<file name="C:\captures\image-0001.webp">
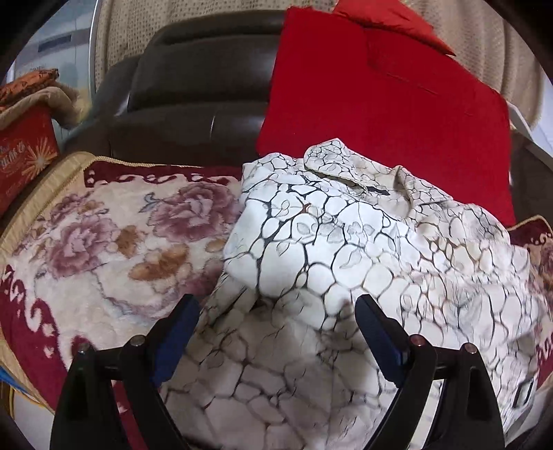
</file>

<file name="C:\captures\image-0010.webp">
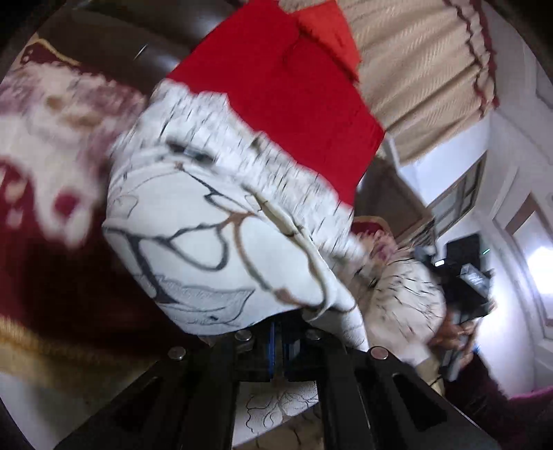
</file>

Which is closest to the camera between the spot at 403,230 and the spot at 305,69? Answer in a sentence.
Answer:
The nearer one is the spot at 305,69.
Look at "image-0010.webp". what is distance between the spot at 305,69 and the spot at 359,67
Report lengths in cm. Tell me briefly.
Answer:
About 58.1 centimetres.
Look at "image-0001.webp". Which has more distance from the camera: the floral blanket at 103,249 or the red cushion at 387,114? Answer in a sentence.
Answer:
It would be the red cushion.
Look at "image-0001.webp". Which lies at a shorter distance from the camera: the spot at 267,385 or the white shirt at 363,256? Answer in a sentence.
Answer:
The spot at 267,385 is the nearer one.
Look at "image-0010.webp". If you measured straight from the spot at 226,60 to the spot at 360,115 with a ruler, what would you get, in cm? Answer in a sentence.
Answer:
They're about 59.5 centimetres apart.
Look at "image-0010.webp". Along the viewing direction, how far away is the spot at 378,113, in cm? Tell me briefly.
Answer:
Maybe 105.2 centimetres.
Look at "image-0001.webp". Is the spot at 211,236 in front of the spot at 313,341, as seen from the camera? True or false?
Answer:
False.
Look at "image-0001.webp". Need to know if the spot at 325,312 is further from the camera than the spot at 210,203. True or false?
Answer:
False.
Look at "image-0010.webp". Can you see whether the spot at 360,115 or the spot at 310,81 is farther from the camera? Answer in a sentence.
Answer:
I think the spot at 360,115.
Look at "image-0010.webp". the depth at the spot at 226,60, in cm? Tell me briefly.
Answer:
43.4 centimetres, roughly.
